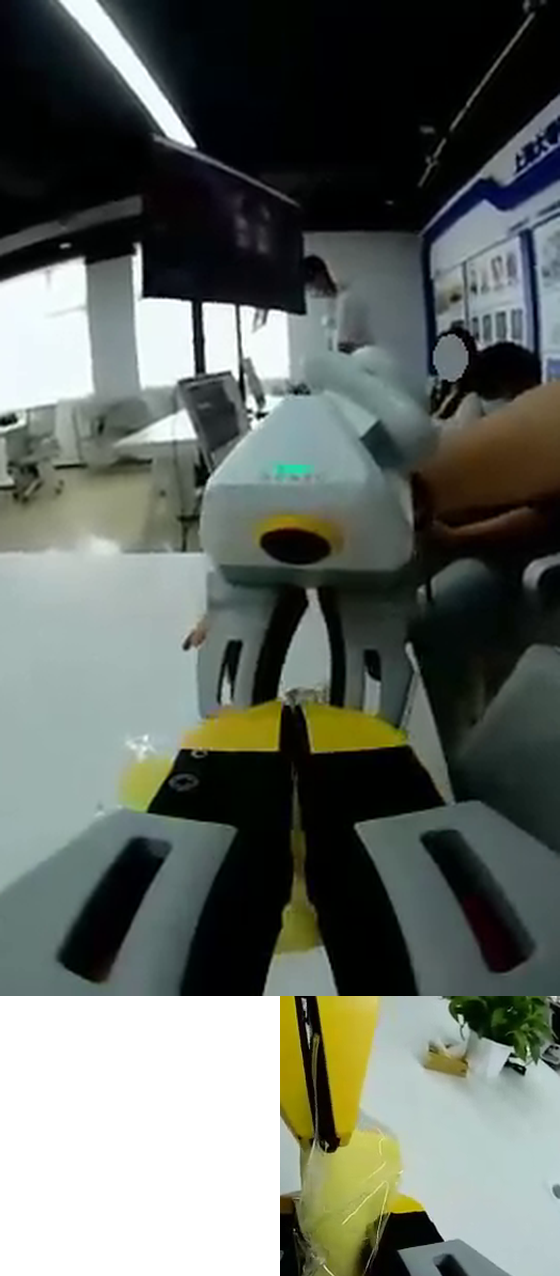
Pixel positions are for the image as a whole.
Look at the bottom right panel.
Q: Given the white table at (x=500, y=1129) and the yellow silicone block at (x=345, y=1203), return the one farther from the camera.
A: The more distant is the white table.
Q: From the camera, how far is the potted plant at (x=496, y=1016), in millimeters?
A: Looks like 494 millimeters.
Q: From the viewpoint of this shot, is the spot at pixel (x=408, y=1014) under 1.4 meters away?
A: yep
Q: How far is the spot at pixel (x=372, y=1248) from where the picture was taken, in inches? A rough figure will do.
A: 3 inches from the camera.
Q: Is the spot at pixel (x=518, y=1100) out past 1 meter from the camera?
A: nope
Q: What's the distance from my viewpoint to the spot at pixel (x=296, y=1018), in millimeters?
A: About 73 millimeters.
